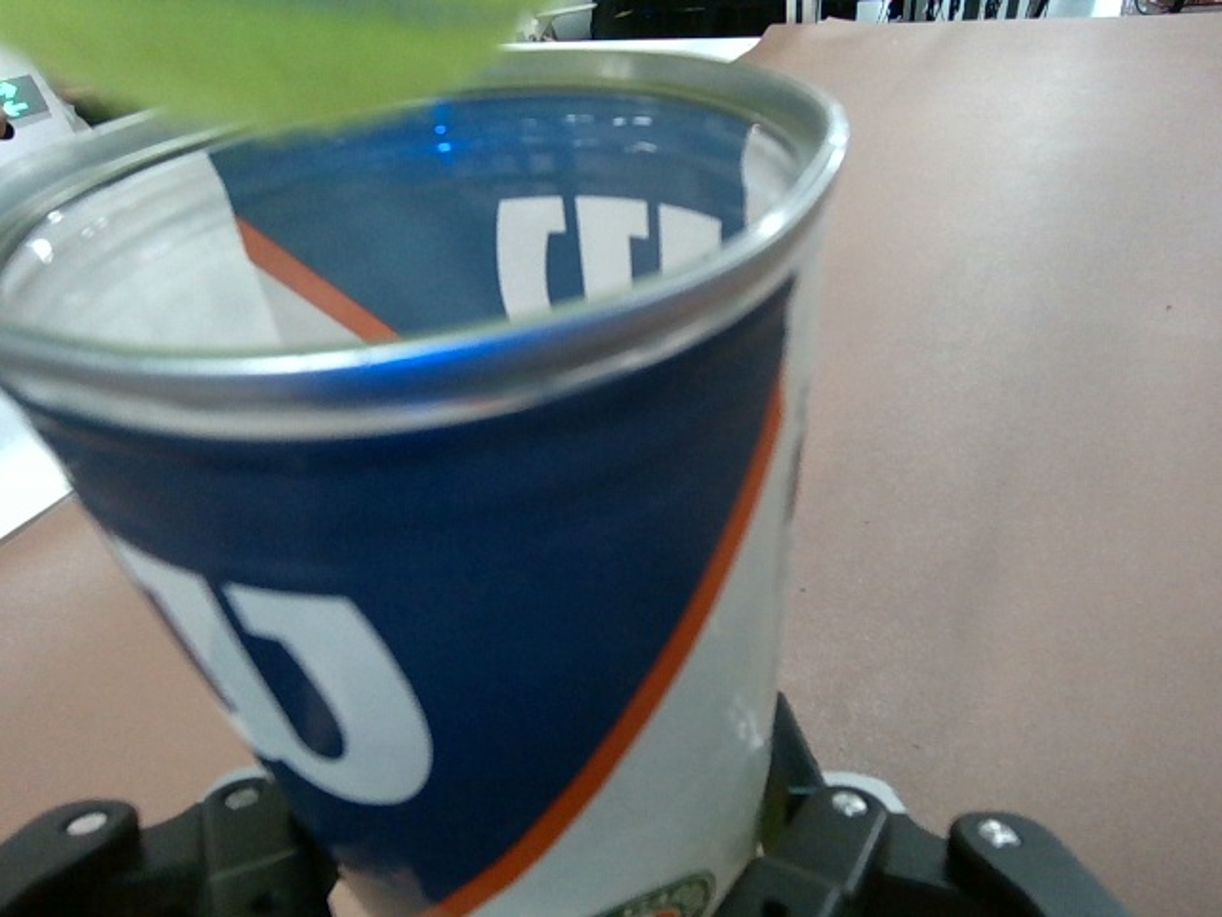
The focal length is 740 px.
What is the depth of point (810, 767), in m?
0.12
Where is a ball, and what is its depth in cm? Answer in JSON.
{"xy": [214, 62], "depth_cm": 10.4}
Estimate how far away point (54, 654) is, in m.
0.30
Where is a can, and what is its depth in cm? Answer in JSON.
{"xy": [422, 396], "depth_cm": 6.1}
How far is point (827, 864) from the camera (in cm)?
9.4
